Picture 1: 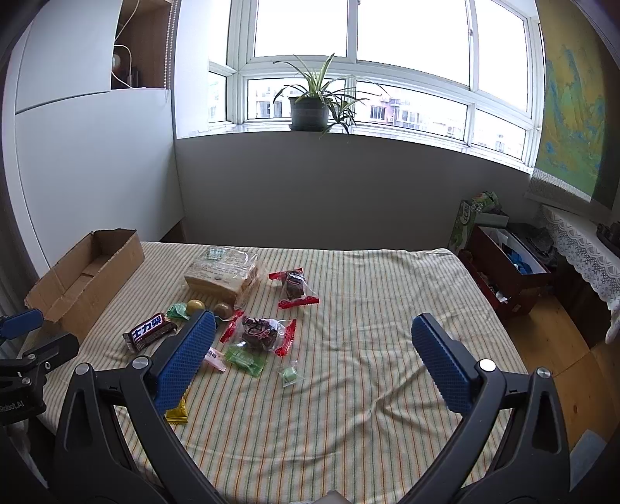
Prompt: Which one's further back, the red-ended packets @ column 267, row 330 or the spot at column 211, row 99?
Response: The spot at column 211, row 99

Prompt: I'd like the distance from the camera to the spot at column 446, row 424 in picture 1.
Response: 164 millimetres

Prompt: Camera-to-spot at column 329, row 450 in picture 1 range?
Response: 155 millimetres

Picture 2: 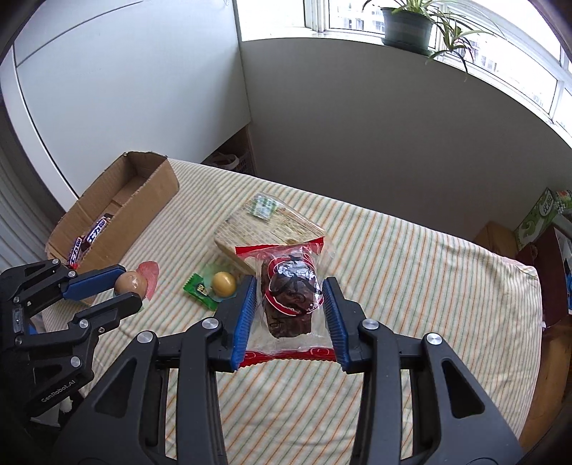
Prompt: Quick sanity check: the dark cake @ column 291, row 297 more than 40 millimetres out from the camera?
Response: Yes

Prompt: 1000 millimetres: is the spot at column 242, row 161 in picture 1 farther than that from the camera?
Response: No

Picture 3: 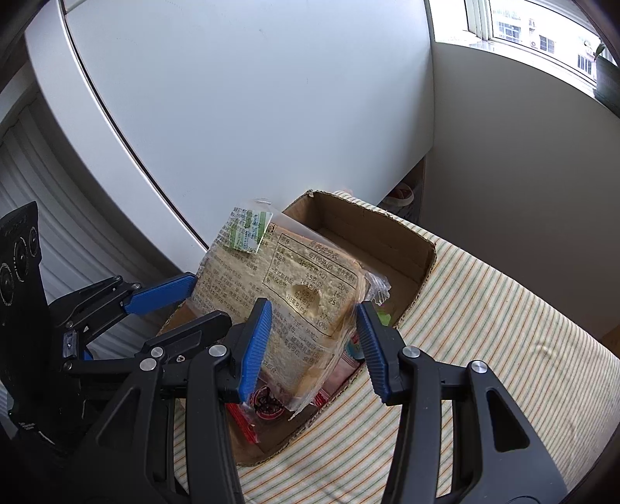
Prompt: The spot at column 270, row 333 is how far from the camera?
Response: 114 millimetres

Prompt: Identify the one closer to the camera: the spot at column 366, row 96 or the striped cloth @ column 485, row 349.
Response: The striped cloth @ column 485, row 349

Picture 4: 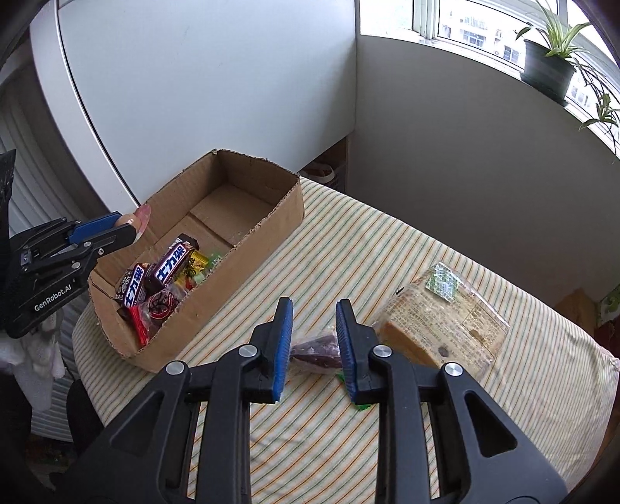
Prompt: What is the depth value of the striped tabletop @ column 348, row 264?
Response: 250 millimetres

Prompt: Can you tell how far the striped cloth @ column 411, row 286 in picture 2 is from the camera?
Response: 210 millimetres

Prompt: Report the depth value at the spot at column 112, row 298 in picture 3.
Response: 111 millimetres

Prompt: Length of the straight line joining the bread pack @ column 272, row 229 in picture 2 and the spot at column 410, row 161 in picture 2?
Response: 566 millimetres

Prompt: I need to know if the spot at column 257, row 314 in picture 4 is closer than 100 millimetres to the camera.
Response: No

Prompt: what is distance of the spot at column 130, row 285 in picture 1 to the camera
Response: 328 millimetres

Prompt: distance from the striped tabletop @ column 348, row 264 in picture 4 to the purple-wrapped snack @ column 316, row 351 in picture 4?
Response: 104 millimetres

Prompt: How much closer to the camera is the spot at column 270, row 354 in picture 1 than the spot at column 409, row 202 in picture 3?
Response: 378 millimetres

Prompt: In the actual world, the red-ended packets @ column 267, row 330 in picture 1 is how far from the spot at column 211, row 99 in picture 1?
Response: 1302 millimetres

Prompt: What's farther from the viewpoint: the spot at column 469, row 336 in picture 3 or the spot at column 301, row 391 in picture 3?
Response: The spot at column 469, row 336 in picture 3

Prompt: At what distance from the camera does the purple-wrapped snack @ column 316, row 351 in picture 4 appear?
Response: 177 millimetres

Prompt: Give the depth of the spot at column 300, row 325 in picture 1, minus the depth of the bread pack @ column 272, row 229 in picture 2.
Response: 70 millimetres

